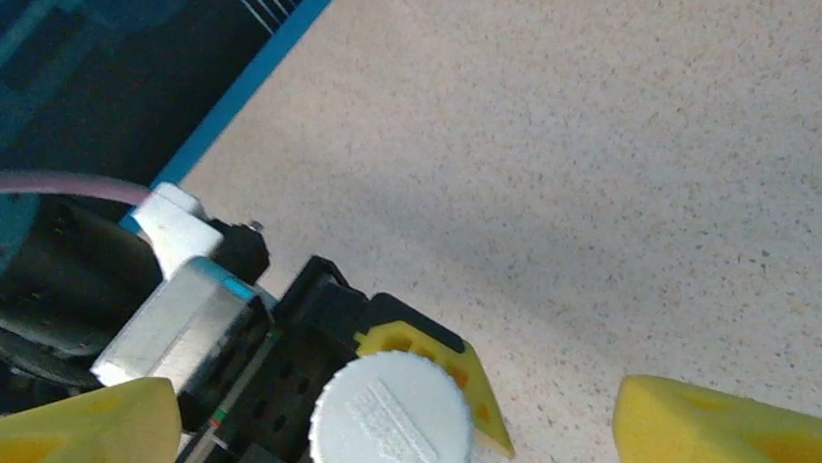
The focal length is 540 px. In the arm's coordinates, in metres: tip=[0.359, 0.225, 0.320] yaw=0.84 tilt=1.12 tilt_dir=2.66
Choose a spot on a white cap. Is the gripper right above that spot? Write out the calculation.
White cap: pixel (392, 425)
Where the gripper would land: (473, 444)
Gap right in the picture: about -0.018 m
Gap up in the picture: about 0.005 m
Picture right, in the arm's axes = (cos(yaw), sin(yaw)) = (cos(0.84), sin(0.84)) = (0.667, 0.745)
Picture up, in the arm's axes = (-sin(yaw), cos(yaw)) = (-0.745, 0.667)
Move = gap right * picture right + gap up * picture up = -0.018 * (0.667, 0.745) + 0.005 * (-0.745, 0.667) = (-0.016, -0.010) m
Goal = tip + move = (0.359, 0.225) + (-0.016, -0.010) = (0.343, 0.215) m
Distance to move = sqrt((-0.016)^2 + (-0.010)^2) = 0.019 m
Lined up (within 0.02 m)? 0.019 < 0.02, so yes
